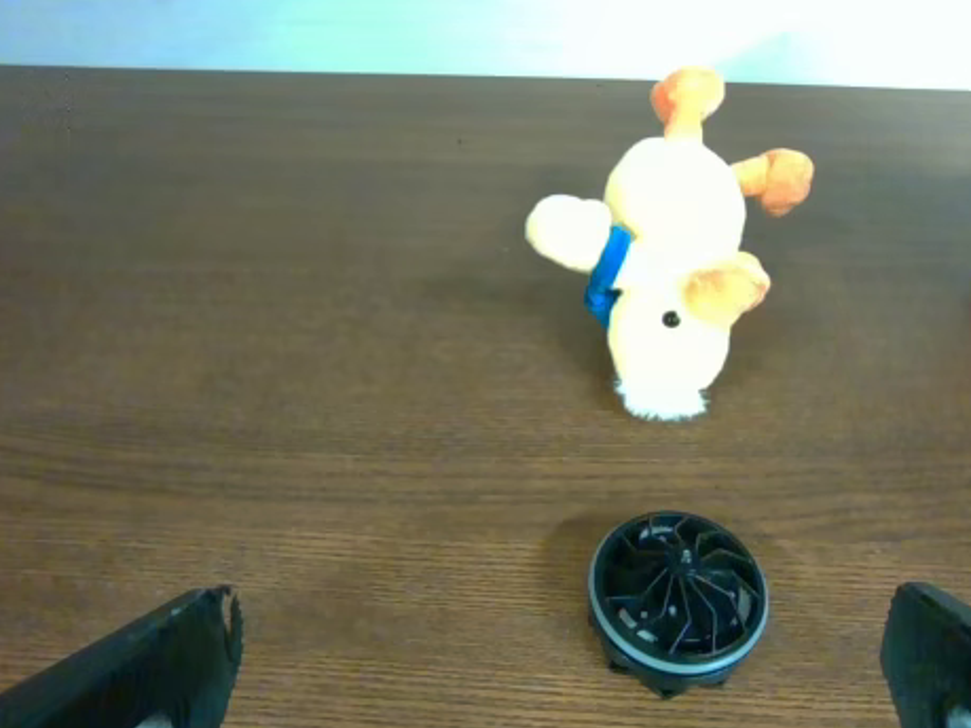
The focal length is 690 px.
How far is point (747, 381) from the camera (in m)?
0.29
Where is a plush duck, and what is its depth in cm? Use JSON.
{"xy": [678, 282], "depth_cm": 26.7}
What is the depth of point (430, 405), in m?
0.28
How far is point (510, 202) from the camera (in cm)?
40.4
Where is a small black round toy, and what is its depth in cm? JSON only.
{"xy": [678, 589], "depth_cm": 19.6}
